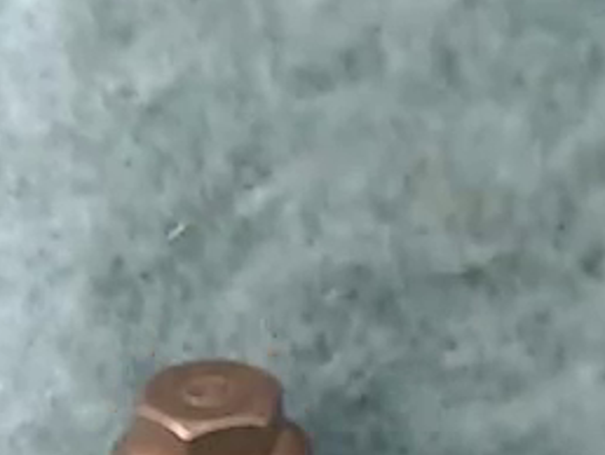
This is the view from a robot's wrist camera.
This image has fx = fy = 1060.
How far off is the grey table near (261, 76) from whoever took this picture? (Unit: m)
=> 0.116 m or so.
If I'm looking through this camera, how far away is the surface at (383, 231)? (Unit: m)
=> It's roughly 0.119 m from the lens.
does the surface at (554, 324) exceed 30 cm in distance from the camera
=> no
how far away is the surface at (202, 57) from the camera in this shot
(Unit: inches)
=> It's about 4.5 in away.
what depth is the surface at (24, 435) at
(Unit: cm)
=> Its depth is about 12.3 cm.
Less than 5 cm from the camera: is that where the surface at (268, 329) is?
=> no
